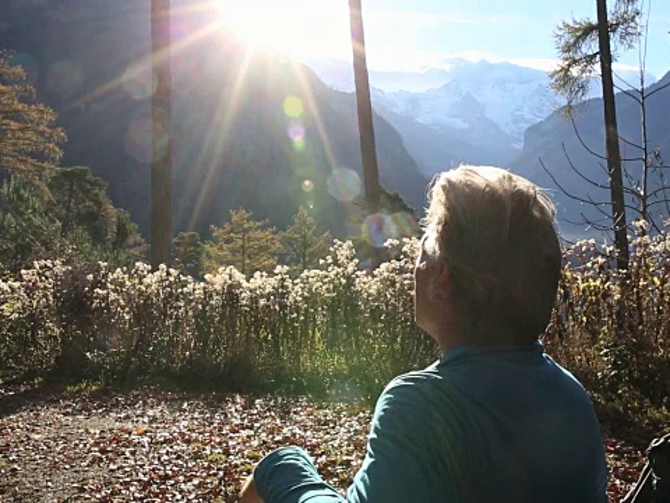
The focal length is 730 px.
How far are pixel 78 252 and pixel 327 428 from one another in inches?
459

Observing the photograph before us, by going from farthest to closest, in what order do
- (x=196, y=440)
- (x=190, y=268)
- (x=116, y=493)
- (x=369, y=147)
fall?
(x=190, y=268) > (x=369, y=147) > (x=196, y=440) > (x=116, y=493)

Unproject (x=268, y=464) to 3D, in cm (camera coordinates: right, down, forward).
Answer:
(-13, 43, 147)

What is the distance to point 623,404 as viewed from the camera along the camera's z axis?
214 inches

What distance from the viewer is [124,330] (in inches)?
325

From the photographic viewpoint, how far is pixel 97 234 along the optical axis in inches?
987

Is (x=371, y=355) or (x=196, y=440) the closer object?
(x=196, y=440)

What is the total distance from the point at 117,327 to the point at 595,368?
16.9ft

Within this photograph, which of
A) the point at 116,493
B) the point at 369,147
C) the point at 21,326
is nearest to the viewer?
the point at 116,493

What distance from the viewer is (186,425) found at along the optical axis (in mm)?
5858

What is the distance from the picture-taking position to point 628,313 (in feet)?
19.9

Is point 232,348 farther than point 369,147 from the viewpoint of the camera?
No

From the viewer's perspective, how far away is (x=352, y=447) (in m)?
4.92

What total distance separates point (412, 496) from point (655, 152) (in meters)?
7.60

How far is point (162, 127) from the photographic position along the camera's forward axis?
418 inches

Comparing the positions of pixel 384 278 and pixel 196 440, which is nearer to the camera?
pixel 196 440

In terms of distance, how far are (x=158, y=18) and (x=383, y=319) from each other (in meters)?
6.32

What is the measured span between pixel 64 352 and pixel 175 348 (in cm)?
139

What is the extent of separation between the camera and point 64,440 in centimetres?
543

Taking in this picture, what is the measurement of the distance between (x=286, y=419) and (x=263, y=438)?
25.1 inches

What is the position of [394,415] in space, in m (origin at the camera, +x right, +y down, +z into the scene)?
(0.09, 0.26, 1.15)

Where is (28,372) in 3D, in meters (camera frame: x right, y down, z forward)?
(-3.61, 1.42, 8.52)

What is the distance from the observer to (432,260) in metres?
1.32
